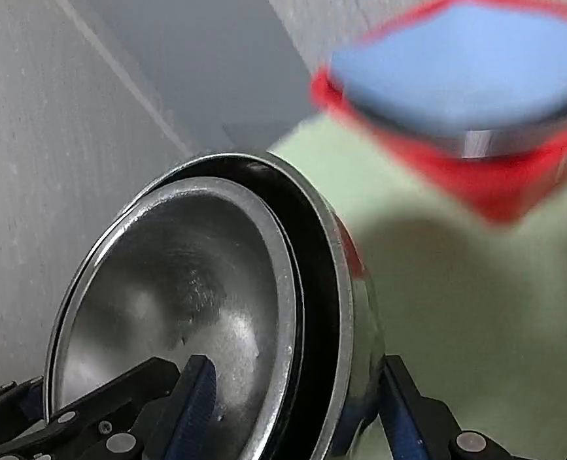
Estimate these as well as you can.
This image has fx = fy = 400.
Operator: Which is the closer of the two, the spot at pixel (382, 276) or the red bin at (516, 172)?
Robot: The red bin at (516, 172)
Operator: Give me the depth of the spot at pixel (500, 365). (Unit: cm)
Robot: Roughly 19.8 cm
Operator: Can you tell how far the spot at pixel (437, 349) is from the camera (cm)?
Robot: Roughly 22.5 cm
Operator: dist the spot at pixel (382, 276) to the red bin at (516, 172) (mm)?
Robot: Roughly 127 mm
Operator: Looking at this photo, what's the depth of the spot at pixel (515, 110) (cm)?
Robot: Roughly 18.4 cm
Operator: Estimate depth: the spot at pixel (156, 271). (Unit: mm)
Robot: Roughly 175 mm
